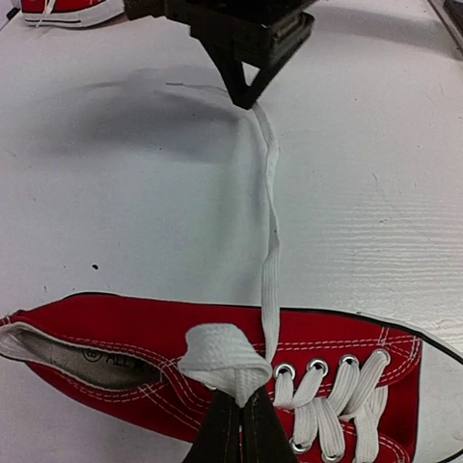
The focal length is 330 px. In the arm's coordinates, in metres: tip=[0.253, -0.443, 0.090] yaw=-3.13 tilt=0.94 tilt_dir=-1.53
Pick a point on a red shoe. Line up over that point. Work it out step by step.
Red shoe: at (110, 351)
Going straight down, the gripper lands at: (252, 390)
Offset right in the image ≈ -0.062 m
Offset up in the image ≈ 0.014 m
Image right, in the arm's axes = (cos(yaw), sin(yaw)) = (cos(-3.13), sin(-3.13)) = (-1.000, -0.012)
Image up, in the arm's axes = (-sin(yaw), cos(yaw)) = (0.012, -1.000)
Move = offset right × image right + offset up × image up = -0.062 × (-1.000, -0.012) + 0.014 × (0.012, -1.000) = (0.062, -0.013) m
Target = tip + move = (0.253, -0.443) + (0.062, -0.013) = (0.315, -0.456) m
Distance to move = √(0.062² + (-0.013)²) = 0.063 m
Lined up before moving (within 0.02 m)? 0.063 ≥ 0.02, so no
